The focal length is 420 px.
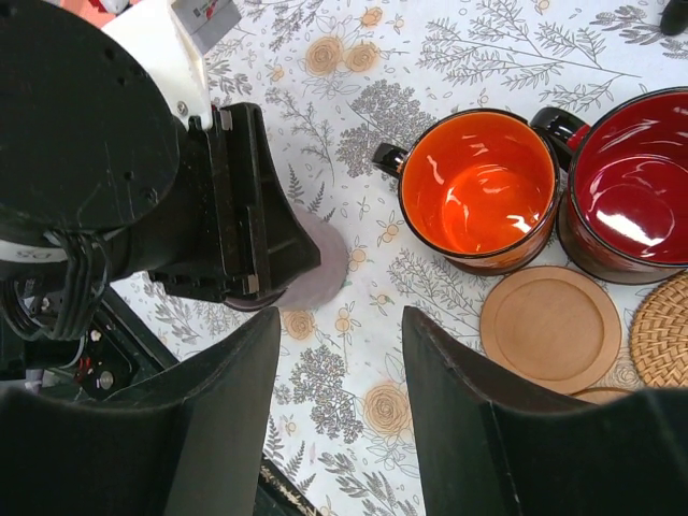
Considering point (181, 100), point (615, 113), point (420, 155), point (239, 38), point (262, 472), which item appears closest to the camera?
point (181, 100)

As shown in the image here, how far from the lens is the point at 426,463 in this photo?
106mm

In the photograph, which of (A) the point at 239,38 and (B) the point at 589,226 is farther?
(A) the point at 239,38

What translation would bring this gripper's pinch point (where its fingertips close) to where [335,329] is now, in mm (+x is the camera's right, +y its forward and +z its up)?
(-6, 216, -38)

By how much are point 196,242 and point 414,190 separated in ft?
0.46

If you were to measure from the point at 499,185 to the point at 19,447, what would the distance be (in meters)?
0.31

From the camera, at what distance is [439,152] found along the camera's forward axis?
0.27 metres

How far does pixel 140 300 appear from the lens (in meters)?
0.47

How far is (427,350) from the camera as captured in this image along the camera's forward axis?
10.4cm

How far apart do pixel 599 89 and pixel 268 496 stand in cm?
42.2

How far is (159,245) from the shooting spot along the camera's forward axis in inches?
7.27

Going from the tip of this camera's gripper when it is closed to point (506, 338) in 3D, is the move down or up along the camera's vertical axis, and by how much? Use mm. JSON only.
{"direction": "down", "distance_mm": 35}

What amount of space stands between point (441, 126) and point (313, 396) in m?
0.24

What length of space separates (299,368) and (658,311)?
272mm

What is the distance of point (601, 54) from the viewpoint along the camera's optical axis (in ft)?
1.00

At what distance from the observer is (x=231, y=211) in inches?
7.99

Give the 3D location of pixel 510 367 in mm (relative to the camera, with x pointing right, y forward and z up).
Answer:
(118, 299, -74)

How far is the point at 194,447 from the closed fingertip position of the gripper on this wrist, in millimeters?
87

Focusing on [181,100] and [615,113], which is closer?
[181,100]

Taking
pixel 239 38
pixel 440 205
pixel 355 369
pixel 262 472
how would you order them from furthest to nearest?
pixel 239 38, pixel 262 472, pixel 355 369, pixel 440 205

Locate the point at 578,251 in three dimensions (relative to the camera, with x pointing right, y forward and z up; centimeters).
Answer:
(16.2, 29.0, 0.8)

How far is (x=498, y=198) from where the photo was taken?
1.009 ft

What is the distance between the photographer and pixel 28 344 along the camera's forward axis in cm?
43.0

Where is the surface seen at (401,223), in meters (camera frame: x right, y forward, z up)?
(0.047, 0.352, 0.033)

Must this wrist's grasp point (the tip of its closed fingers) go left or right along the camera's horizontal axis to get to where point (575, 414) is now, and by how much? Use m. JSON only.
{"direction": "right", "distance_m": 0.024}

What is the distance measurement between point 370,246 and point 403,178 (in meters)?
0.11

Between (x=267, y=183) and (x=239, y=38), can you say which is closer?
(x=267, y=183)
